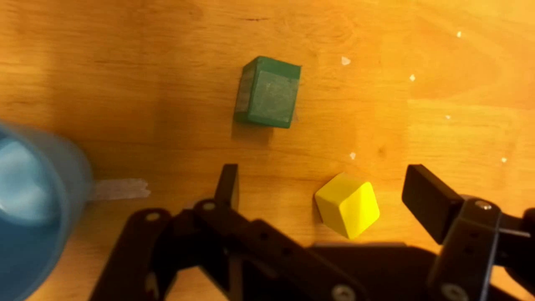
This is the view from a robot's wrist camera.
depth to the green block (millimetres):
191
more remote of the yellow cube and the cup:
yellow cube
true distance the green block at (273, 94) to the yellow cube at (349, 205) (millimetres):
95
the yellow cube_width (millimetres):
48
